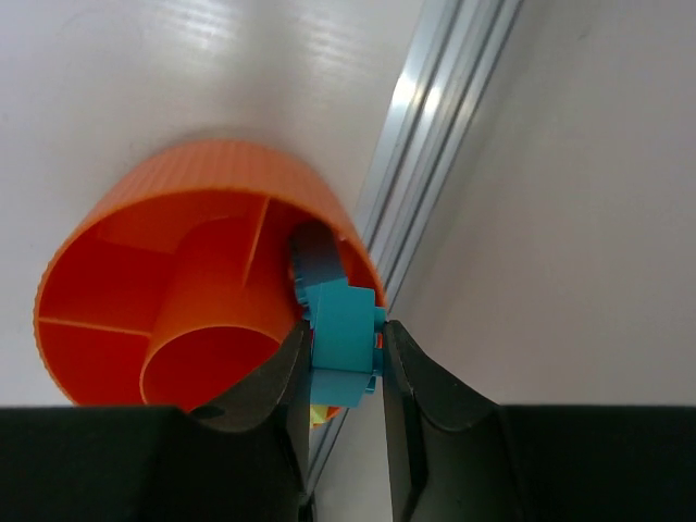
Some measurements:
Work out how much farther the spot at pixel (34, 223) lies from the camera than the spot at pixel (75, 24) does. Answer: Around 41 mm.
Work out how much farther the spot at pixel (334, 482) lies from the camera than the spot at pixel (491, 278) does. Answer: Around 191 mm.
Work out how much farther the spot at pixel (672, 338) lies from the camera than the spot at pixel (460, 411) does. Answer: Around 79 mm.
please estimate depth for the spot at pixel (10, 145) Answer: Around 216 mm.
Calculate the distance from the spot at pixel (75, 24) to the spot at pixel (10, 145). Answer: Around 71 mm.
